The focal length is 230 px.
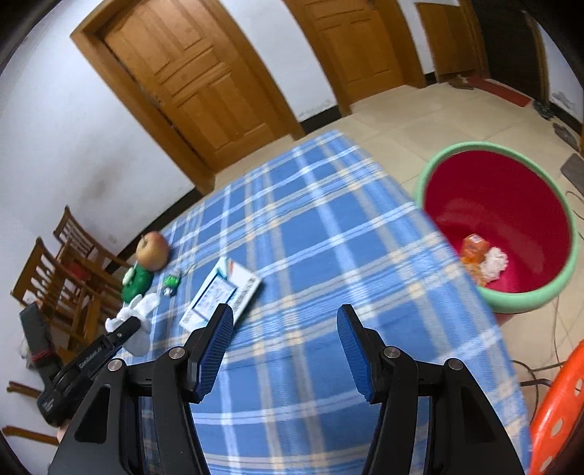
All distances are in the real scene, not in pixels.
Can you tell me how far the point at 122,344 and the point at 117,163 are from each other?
1.868m

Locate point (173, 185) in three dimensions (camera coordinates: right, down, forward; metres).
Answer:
(-0.960, -0.547, 1.680)

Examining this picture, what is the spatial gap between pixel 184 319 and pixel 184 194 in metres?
1.834

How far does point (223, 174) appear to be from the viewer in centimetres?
190.9

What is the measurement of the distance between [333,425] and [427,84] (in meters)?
2.474

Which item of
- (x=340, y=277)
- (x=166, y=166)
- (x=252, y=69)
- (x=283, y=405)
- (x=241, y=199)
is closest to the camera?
(x=283, y=405)

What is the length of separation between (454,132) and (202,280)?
5.007 feet

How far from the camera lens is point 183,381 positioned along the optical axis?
0.063 meters

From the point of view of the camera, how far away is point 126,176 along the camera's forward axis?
147.2 cm

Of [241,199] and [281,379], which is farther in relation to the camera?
[241,199]

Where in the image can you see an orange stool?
(558, 409)

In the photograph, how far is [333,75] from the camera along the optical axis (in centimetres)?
131.3

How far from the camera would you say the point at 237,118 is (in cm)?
163.0

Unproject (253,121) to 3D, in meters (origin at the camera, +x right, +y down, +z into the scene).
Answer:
(-0.288, -1.079, 1.666)

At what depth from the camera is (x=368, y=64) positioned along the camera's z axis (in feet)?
4.623

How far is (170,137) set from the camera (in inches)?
57.58

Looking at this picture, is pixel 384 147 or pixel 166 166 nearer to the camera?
pixel 384 147

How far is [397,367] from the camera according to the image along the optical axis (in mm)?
70
